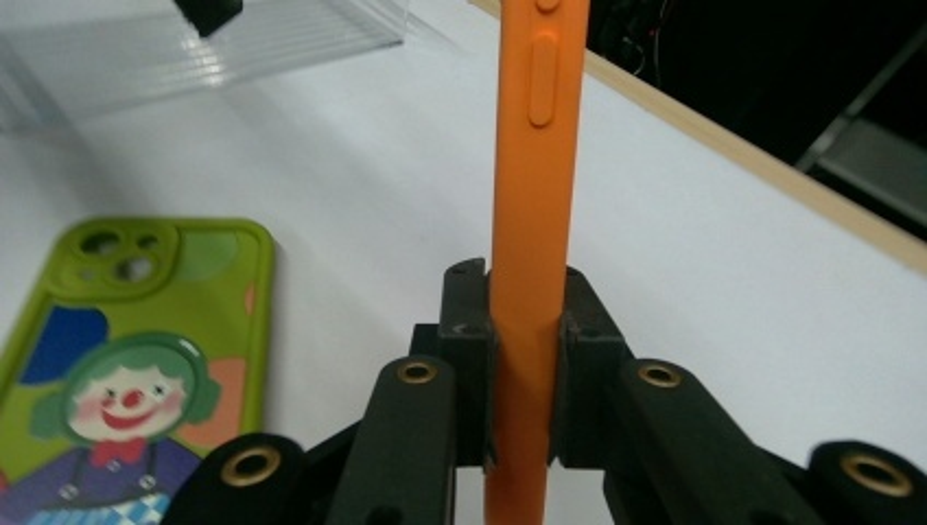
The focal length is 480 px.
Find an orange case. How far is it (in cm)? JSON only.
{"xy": [534, 219], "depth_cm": 7.1}
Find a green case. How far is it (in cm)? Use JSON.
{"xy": [132, 337], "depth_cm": 15.8}
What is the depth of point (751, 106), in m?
1.248
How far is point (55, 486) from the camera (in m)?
0.127
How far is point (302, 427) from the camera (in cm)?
16.0
